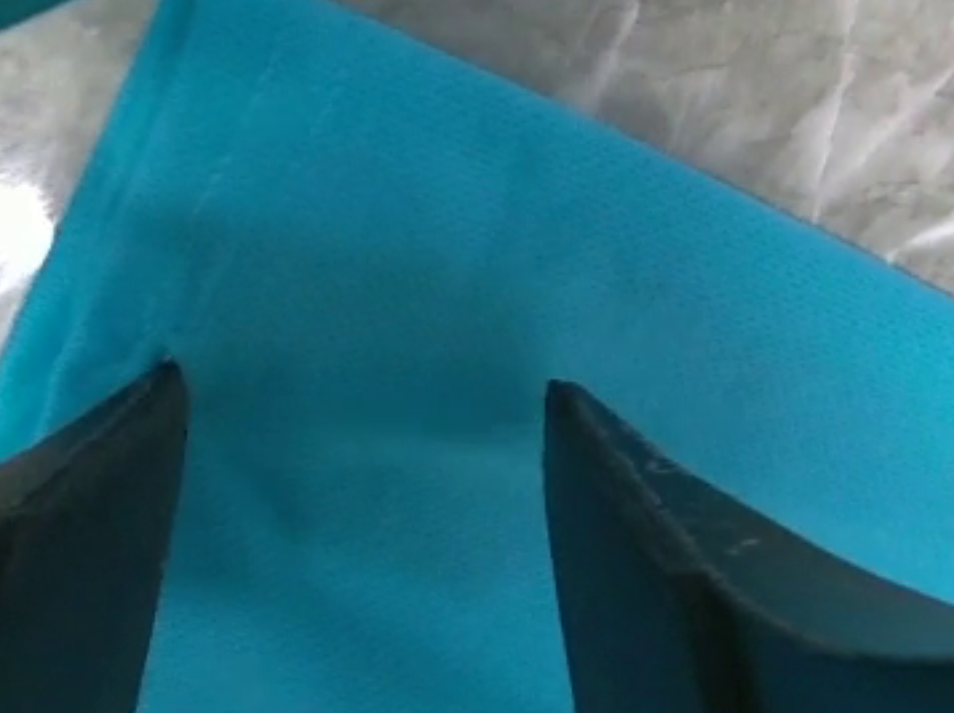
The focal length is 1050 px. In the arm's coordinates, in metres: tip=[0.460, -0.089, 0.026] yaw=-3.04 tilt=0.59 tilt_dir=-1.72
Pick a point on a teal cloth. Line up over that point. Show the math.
Teal cloth: at (372, 241)
Spot straight below the gripper: (356, 384)
Offset right in the picture ≈ 0.002 m
Offset up in the picture ≈ 0.023 m
Picture right, in the arm's axes = (cos(yaw), sin(yaw)) = (cos(-3.04), sin(-3.04)) = (-0.995, -0.101)
Picture up, in the arm's axes = (-sin(yaw), cos(yaw)) = (0.101, -0.995)
Move = offset right · picture right + offset up · picture up = 0.002 · (-0.995, -0.101) + 0.023 · (0.101, -0.995) = (0.000, -0.023) m
New position = tip + move = (0.460, -0.089) + (0.000, -0.023) = (0.460, -0.112) m
Length of the move = √(0.000² + (-0.023)²) = 0.023 m
Already lined up (within 0.02 m)? 0.023 ≥ 0.02, so no
